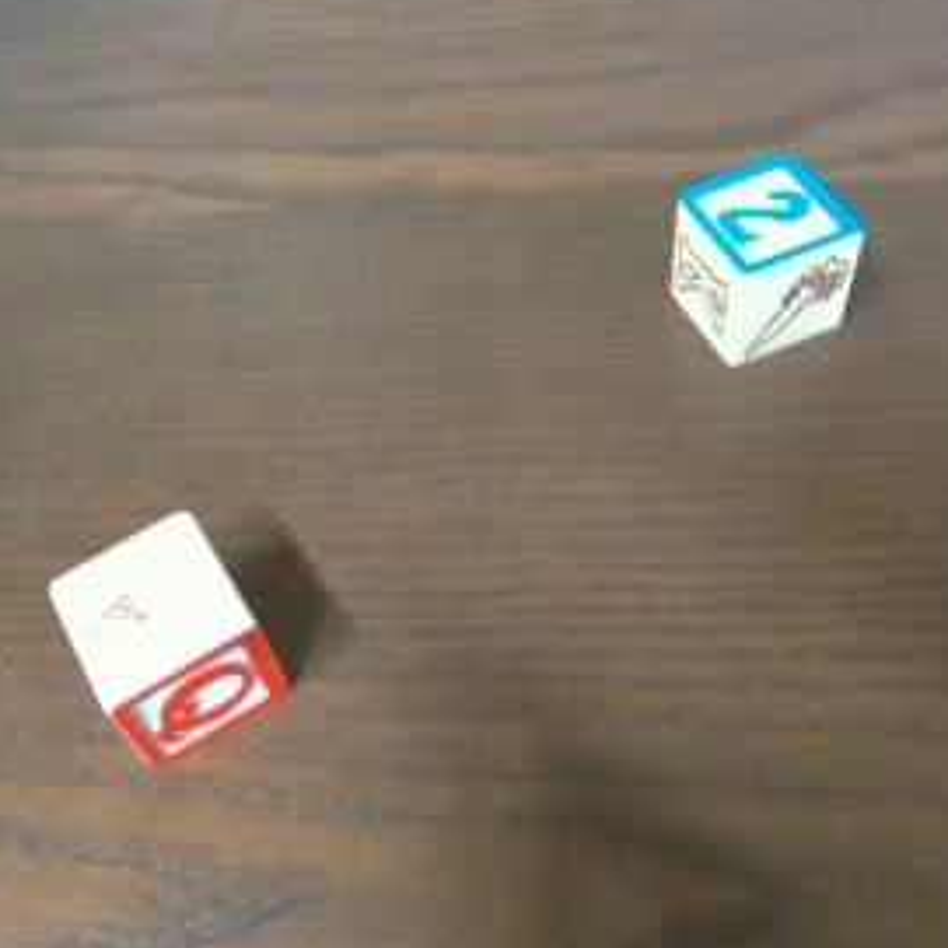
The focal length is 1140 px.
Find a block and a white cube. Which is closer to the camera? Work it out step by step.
Block: at (162, 627), depth ~ 20.5 cm
White cube: at (767, 243), depth ~ 23.8 cm
Comparison: 20.5 < 23.8
Closer: block
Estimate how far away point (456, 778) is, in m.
0.210
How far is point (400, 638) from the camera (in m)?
0.229
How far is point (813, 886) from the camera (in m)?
0.193
